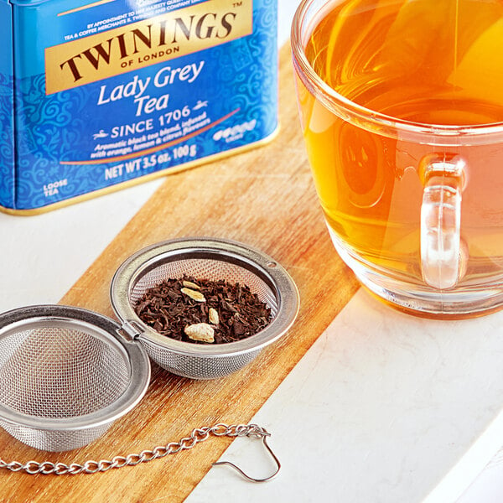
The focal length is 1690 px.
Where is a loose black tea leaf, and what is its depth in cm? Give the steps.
Position in the image: (202, 311)
Edges: (135, 306), (271, 316)
Apparent size = √((271 - 135)² + (316 - 306)²) = 136 px
True size ≈ 4.1 cm
Distance from the camera = focal length × true size / apparent size = 1690 × 4.1 / 136 = 50.9 cm
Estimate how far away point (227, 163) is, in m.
0.583
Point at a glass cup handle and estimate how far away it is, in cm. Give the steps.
Position in the image: (442, 220)
Edges: (442, 156), (442, 288)
Apparent size = 288 - 156 = 132 px
True size ≈ 3.7 cm
Distance from the camera = focal length × true size / apparent size = 1690 × 3.7 / 132 = 47.4 cm
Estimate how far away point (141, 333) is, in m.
0.495
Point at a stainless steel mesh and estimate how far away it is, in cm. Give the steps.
Position in the image: (212, 270)
Edges: (111, 292), (298, 307)
Apparent size = √((298 - 111)² + (307 - 292)²) = 188 px
True size ≈ 5.8 cm
Distance from the camera = focal length × true size / apparent size = 1690 × 5.8 / 188 = 52.1 cm
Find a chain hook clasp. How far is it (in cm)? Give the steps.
Position in the image: (267, 446)
Edges: (240, 474), (270, 435)
Apparent size = √((270 - 240)² + (474 - 435)²) = 49 px
True size ≈ 1.4 cm
Distance from the camera = focal length × true size / apparent size = 1690 × 1.4 / 49 = 48.3 cm
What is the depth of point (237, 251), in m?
0.532
